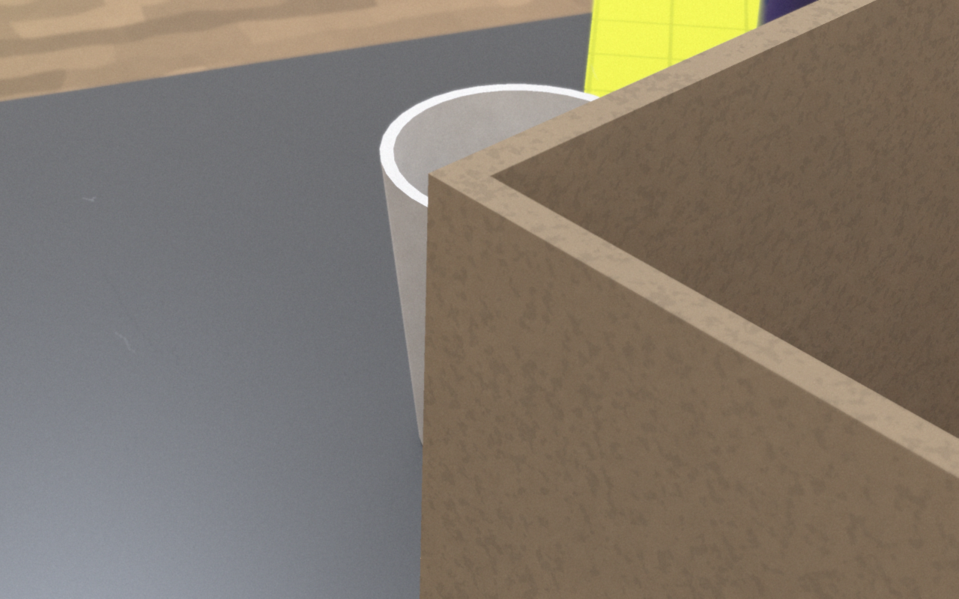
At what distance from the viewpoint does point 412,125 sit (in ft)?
1.621

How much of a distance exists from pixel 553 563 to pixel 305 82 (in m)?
0.391

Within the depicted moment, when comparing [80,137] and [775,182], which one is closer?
[775,182]

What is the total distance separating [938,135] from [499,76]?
1.042 feet

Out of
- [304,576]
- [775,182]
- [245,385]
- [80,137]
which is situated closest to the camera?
[775,182]

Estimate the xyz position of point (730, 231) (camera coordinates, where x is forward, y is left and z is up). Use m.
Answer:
(0.342, -0.040, 0.011)

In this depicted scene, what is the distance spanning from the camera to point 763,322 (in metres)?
0.362

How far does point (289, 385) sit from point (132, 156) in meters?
0.126

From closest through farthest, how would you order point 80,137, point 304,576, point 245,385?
point 304,576 < point 245,385 < point 80,137

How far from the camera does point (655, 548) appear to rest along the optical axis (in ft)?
0.939

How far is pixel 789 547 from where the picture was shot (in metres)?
0.266

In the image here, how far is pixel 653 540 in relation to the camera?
11.26 inches

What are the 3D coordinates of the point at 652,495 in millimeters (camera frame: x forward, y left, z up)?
(283, -23, -26)

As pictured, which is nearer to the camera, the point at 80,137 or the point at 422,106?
the point at 422,106

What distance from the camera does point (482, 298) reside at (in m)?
0.294

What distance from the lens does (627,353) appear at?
275mm

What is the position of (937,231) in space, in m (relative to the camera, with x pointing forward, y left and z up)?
(0.393, -0.085, 0.013)

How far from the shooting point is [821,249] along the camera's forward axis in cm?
36.6

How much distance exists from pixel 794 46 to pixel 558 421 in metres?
0.079

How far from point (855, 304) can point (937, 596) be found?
0.452 feet

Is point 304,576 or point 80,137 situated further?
point 80,137

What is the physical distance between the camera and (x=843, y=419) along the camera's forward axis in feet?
0.821

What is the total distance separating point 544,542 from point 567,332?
0.124ft
